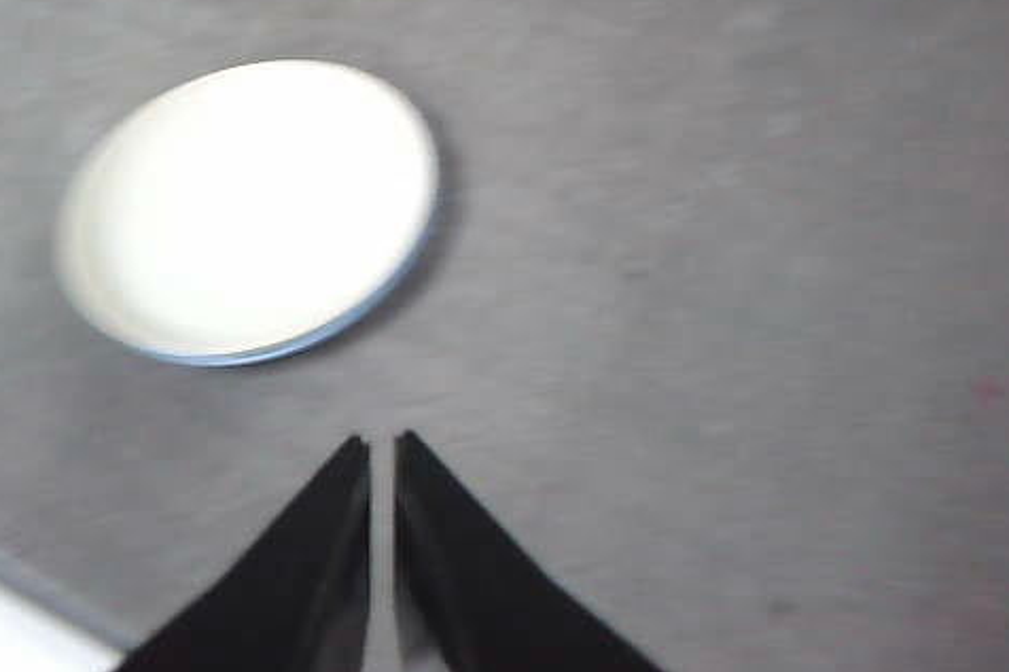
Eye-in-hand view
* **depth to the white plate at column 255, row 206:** 54.8 cm
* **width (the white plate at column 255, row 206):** 21.8 cm
